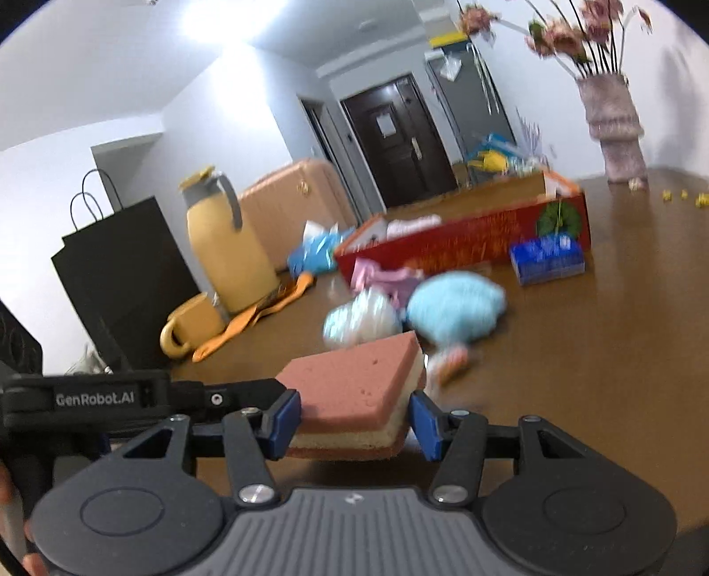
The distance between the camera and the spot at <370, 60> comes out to 370.6 centimetres.
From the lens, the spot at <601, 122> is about 43.8 centimetres away.
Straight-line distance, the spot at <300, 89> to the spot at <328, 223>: 358.2 centimetres.
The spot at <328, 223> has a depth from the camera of 72.7 centimetres.
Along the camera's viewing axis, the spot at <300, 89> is 318.8 centimetres out.
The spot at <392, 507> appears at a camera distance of 5.3 centimetres.
